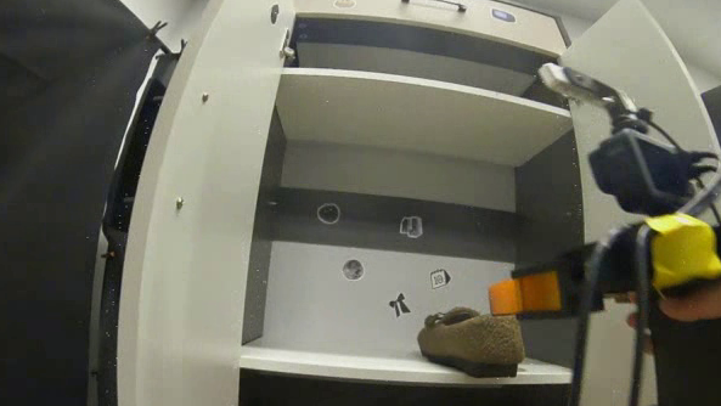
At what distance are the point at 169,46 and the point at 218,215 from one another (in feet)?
4.334

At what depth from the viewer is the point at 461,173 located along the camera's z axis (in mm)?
830

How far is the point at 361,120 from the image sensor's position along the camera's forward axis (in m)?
0.710

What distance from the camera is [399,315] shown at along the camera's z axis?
0.729 metres

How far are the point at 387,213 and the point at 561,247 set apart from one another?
0.348 m

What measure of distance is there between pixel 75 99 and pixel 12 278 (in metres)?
0.555

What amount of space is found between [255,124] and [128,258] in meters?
0.296

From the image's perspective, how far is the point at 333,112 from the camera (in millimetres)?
683

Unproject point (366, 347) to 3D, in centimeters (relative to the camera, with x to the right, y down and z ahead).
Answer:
(1.4, 31.5, 70.4)

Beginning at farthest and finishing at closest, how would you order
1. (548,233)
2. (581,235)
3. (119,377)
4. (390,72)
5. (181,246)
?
(390,72), (548,233), (581,235), (181,246), (119,377)

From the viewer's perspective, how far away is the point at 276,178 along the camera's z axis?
73.5 centimetres

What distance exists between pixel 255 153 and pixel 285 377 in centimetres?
44.8

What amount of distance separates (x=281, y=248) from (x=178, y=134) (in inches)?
21.25

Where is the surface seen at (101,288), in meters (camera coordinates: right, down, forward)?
(-0.737, 0.233, 0.906)

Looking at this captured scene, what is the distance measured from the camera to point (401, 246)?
77.0cm

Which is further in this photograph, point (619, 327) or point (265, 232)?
point (265, 232)

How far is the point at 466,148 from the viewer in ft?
2.535

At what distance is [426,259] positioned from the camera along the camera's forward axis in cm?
76.6

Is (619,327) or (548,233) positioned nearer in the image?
(619,327)

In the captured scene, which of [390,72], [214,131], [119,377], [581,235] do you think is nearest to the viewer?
[119,377]

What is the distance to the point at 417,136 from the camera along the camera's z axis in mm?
753

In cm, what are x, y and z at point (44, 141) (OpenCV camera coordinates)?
(-75.4, -23.7, 72.2)

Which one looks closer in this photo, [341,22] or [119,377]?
[119,377]
